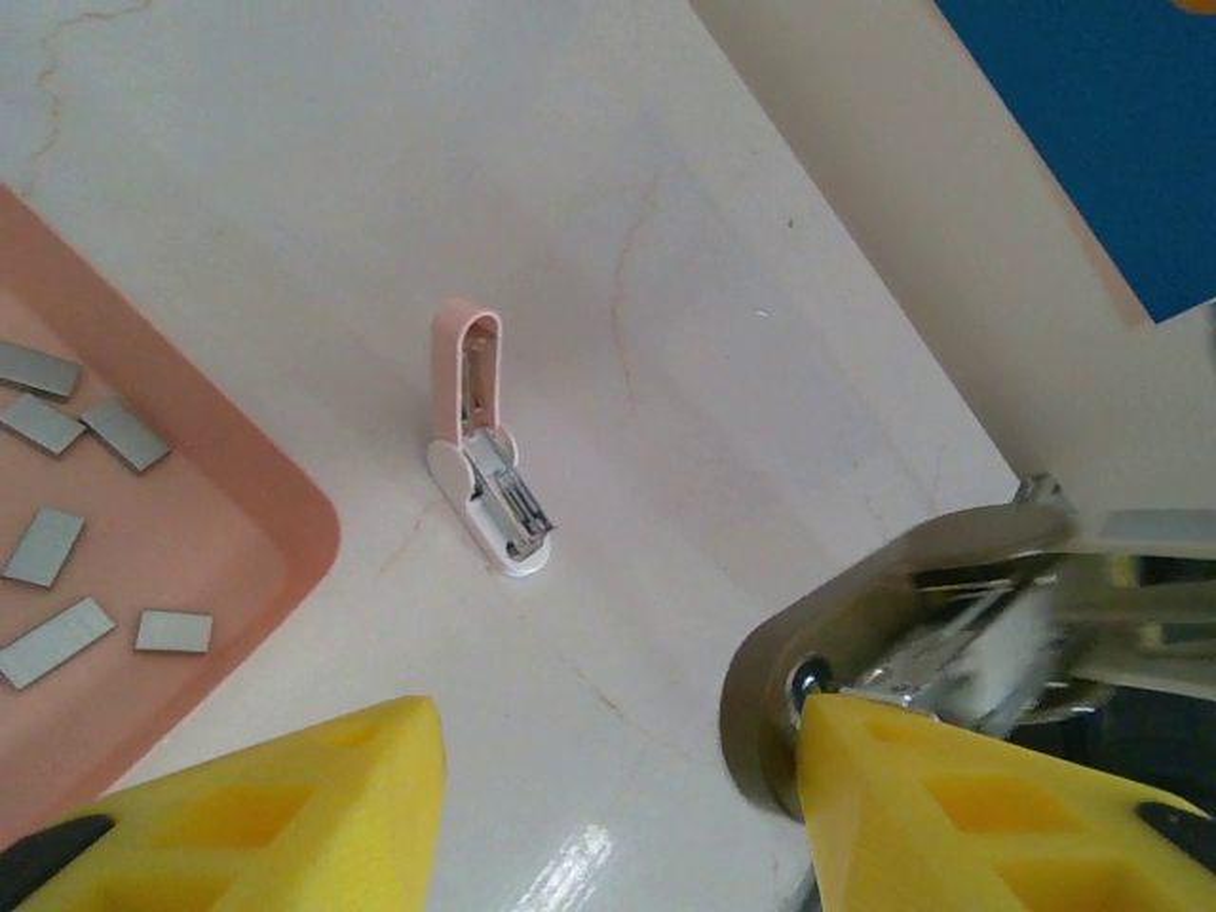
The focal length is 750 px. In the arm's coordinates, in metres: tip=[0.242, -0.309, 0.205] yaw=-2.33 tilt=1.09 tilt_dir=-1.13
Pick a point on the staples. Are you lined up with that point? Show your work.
Staples: at (126, 434)
Spot straight below the gripper: (278, 823)
Offset right in the picture ~ -0.073 m
Offset up in the picture ~ 0.112 m
Picture right, in the arm's axes = (cos(yaw), sin(yaw)) = (cos(-2.33), sin(-2.33)) = (-0.688, -0.725)
Picture up, in the arm's axes = (-sin(yaw), cos(yaw)) = (0.725, -0.688)
Move = offset right * picture right + offset up * picture up = -0.073 * (-0.688, -0.725) + 0.112 * (0.725, -0.688) = (0.131, -0.024) m
Target = tip + move = (0.242, -0.309) + (0.131, -0.024) = (0.373, -0.333) m
Length of the move = sqrt(0.131**2 + (-0.024)**2) = 0.133 m
Lined up (within 0.02 m)? 0.133 >= 0.02, so no
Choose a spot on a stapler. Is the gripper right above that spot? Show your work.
Stapler: at (491, 447)
Spot straight below the gripper: (278, 823)
Offset right in the picture ~ 0.049 m
Offset up in the picture ~ 0.137 m
Picture right, in the arm's axes = (cos(yaw), sin(yaw)) = (cos(-2.33), sin(-2.33)) = (-0.688, -0.725)
Picture up, in the arm's axes = (-sin(yaw), cos(yaw)) = (0.725, -0.688)
Move = offset right * picture right + offset up * picture up = 0.049 * (-0.688, -0.725) + 0.137 * (0.725, -0.688) = (0.066, -0.130) m
Target = tip + move = (0.242, -0.309) + (0.066, -0.130) = (0.308, -0.439) m
Length of the move = sqrt(0.066**2 + (-0.130)**2) = 0.146 m
Lined up (within 0.02 m)? 0.146 >= 0.02, so no
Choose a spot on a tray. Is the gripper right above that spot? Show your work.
Tray: at (304, 504)
Spot straight below the gripper: (278, 823)
Offset right in the picture ~ -0.017 m (measured parallel to the ground, though from here the point appears right of the landing spot)
Offset up in the picture ~ 0.091 m
Picture right, in the arm's axes = (cos(yaw), sin(yaw)) = (cos(-2.33), sin(-2.33)) = (-0.688, -0.725)
Picture up, in the arm's axes = (-sin(yaw), cos(yaw)) = (0.725, -0.688)
Move = offset right * picture right + offset up * picture up = -0.017 * (-0.688, -0.725) + 0.091 * (0.725, -0.688) = (0.078, -0.050) m
Target = tip + move = (0.242, -0.309) + (0.078, -0.050) = (0.320, -0.359) m
Length of the move = sqrt(0.078**2 + (-0.050)**2) = 0.093 m
Lined up (within 0.02 m)? 0.093 >= 0.02, so no
